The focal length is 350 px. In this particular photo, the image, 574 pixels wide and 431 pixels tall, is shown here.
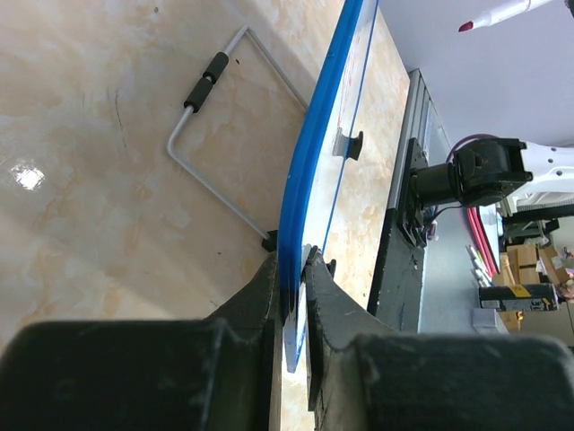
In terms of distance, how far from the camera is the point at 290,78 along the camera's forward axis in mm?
339

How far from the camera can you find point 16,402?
0.03 m

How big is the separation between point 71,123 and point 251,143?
0.433 ft

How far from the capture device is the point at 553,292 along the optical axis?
2.323 ft

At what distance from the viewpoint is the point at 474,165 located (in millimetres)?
469

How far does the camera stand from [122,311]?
7.09 inches

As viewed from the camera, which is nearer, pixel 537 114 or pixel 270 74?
pixel 270 74

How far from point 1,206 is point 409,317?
17.82 inches

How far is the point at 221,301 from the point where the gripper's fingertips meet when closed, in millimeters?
102

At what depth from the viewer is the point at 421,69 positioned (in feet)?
2.37

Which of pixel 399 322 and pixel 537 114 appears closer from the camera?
pixel 399 322

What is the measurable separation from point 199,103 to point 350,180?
0.715 feet

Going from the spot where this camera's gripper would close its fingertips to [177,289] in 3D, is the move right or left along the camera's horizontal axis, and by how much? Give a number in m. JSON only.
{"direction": "left", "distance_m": 0.069}

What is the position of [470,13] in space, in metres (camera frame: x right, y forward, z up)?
(0.320, 0.620, 0.361)

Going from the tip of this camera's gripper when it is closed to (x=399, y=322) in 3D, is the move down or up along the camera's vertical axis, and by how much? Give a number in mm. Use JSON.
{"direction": "down", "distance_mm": 116}

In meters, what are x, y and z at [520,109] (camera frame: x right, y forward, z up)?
(0.482, 0.729, 0.223)

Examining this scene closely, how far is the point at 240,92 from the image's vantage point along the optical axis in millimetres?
279

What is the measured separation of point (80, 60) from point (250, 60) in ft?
0.47

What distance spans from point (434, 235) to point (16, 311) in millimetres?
597

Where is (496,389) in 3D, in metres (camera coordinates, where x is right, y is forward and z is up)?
(0.018, 0.031, -0.015)

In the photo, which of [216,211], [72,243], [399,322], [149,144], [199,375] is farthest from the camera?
[399,322]

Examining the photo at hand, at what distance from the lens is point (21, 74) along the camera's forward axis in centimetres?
16.0

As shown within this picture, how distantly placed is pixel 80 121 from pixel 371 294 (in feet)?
1.13

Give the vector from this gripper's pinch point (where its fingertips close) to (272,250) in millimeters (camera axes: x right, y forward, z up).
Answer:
(-16, 125, -8)

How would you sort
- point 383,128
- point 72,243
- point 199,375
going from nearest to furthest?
1. point 199,375
2. point 72,243
3. point 383,128

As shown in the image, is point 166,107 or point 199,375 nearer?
point 199,375

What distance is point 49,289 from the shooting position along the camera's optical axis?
156 millimetres
